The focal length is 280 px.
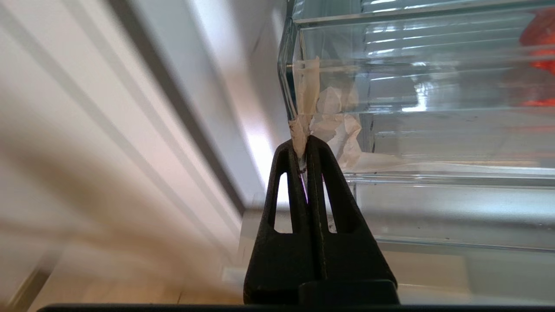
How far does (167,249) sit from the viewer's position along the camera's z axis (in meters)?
0.543

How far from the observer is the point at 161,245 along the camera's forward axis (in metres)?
0.526
